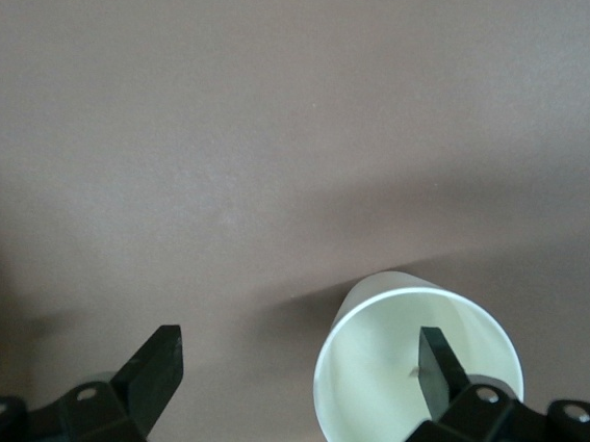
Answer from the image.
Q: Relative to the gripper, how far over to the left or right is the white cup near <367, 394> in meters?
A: right: 0.031 m
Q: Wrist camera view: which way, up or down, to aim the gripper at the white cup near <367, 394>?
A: down
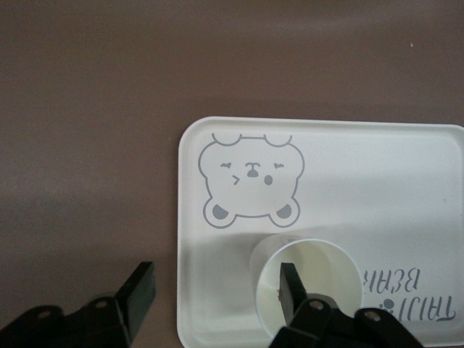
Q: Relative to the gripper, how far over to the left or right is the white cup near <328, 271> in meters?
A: right: 0.098 m
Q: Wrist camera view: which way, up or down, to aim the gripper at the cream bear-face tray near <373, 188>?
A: up
